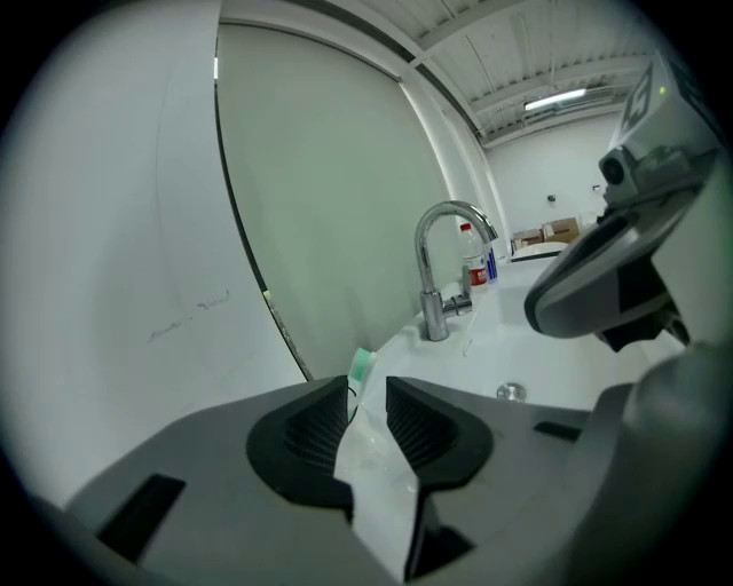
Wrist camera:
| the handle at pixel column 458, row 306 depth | 0.321 meters |
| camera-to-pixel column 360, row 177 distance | 0.574 meters |
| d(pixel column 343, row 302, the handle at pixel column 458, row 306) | 0.294 meters |
